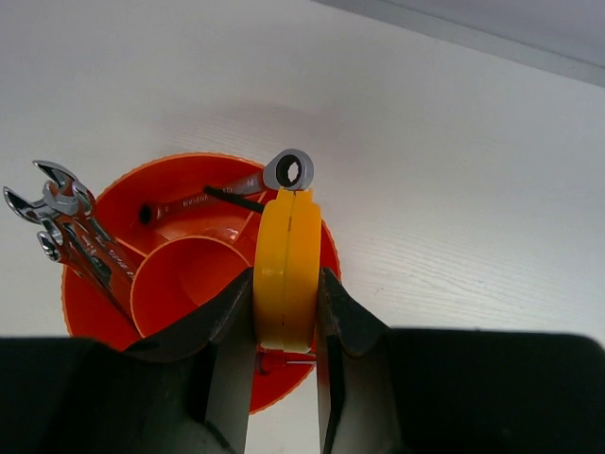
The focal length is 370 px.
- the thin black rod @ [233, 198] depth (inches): 8
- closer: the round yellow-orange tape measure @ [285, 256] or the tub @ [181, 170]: round yellow-orange tape measure
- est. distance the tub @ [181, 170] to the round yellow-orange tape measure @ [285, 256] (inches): 4
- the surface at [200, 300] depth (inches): 10
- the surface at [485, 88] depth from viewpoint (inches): 12
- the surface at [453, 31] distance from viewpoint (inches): 12
